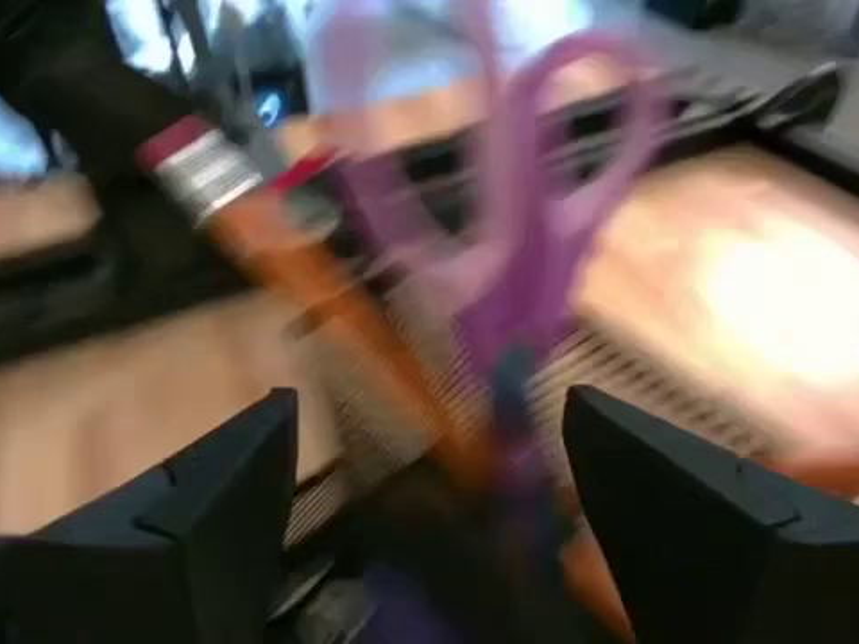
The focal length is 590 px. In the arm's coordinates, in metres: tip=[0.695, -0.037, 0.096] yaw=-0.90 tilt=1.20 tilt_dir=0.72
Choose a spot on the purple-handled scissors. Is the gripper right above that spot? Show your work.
Purple-handled scissors: at (509, 233)
Where the gripper would land: (467, 623)
Error right in the picture ~ 0.015 m
Error up in the picture ~ 0.027 m
Picture right, in the arm's axes = (cos(yaw), sin(yaw)) = (cos(-0.90), sin(-0.90)) = (0.622, -0.783)
Picture up, in the arm's axes = (-sin(yaw), cos(yaw)) = (0.783, 0.622)
Move = error right * picture right + error up * picture up = 0.015 * (0.622, -0.783) + 0.027 * (0.783, 0.622) = (0.030, 0.005) m
Target = tip + move = (0.695, -0.037) + (0.030, 0.005) = (0.725, -0.032) m
Distance to move = sqrt(0.030**2 + 0.005**2) = 0.030 m
Lined up (within 0.02 m)? 0.030 >= 0.02, so no
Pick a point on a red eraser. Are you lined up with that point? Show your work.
Red eraser: at (178, 142)
Where the gripper would land: (467, 623)
Error right in the picture ~ -0.097 m
Error up in the picture ~ 0.153 m
Picture right, in the arm's axes = (cos(yaw), sin(yaw)) = (cos(-0.90), sin(-0.90)) = (0.622, -0.783)
Picture up, in the arm's axes = (-sin(yaw), cos(yaw)) = (0.783, 0.622)
Move = error right * picture right + error up * picture up = -0.097 * (0.622, -0.783) + 0.153 * (0.783, 0.622) = (0.059, 0.171) m
Target = tip + move = (0.695, -0.037) + (0.059, 0.171) = (0.754, 0.134) m
Distance to move = sqrt(0.059**2 + 0.171**2) = 0.181 m
Lined up (within 0.02 m)? 0.181 >= 0.02, so no
